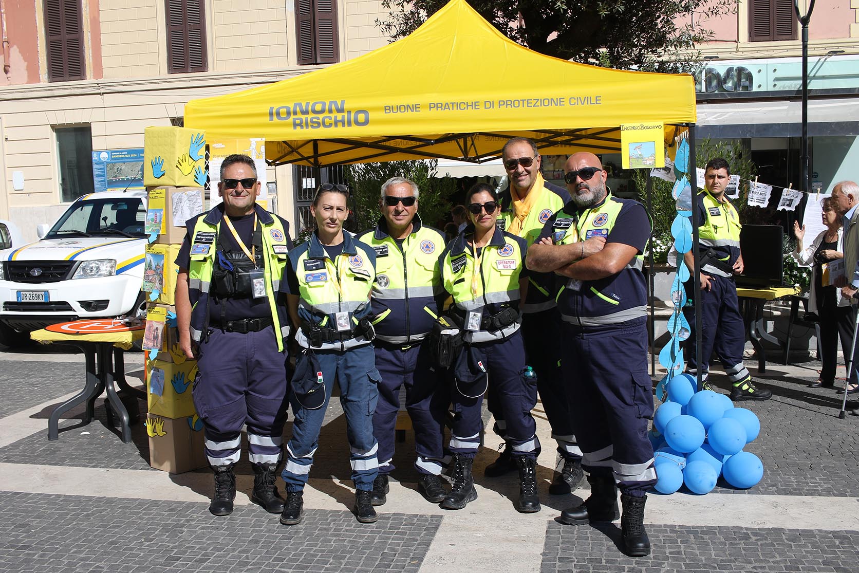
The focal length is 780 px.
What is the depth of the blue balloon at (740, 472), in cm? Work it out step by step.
Endpoints: (722, 470), (763, 470)
True span ≈ 25.4 cm
Apparent span = 763 − 722 = 41 px
Depth = focal length × true span ÷ apparent span = 780 × 25.4 ÷ 41 = 483.2 cm
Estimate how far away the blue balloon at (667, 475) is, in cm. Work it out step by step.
Endpoints: (666, 460), (666, 494)
True span ≈ 20.8 cm
Apparent span = 494 − 460 = 34 px
Depth = focal length × true span ÷ apparent span = 780 × 20.8 ÷ 34 = 477.2 cm
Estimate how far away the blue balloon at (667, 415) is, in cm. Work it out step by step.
Endpoints: (680, 404), (656, 430)
True span ≈ 23.0 cm
Apparent span = √((680 − 656)² + (430 − 404)²) = 35 px
Depth = focal length × true span ÷ apparent span = 780 × 23.0 ÷ 35 = 512.6 cm
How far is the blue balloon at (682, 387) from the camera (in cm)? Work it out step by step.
Endpoints: (682, 372), (682, 405)
True span ≈ 22.5 cm
Apparent span = 405 − 372 = 33 px
Depth = focal length × true span ÷ apparent span = 780 × 22.5 ÷ 33 = 531.8 cm
